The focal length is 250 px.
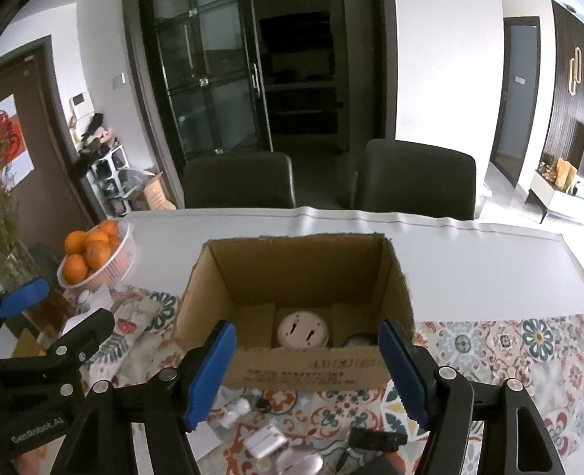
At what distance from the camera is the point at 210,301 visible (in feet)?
1.04

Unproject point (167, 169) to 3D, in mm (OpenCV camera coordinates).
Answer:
(-917, -511, 1653)

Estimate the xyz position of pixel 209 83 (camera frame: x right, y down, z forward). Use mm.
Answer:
(-519, -958, 1300)

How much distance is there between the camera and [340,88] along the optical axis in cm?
132.2

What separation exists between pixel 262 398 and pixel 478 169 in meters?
1.58

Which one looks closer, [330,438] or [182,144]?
[330,438]

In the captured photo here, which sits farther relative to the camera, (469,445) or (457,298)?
(457,298)

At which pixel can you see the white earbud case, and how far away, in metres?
(264, 438), 0.216 metres

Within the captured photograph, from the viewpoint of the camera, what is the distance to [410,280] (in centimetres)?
41.7

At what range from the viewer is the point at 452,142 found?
1.12 meters

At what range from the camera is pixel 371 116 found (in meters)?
1.34

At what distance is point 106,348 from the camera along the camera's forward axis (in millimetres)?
313

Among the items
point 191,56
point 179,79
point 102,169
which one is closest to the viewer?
point 191,56

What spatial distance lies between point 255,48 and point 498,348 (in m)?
1.58

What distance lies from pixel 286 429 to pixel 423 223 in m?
0.51

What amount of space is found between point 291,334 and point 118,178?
1.88 metres

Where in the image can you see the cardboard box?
(302, 364)

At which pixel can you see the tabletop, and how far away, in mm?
(487, 270), 401 mm

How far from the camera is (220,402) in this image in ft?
0.95

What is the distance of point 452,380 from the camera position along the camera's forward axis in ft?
0.18
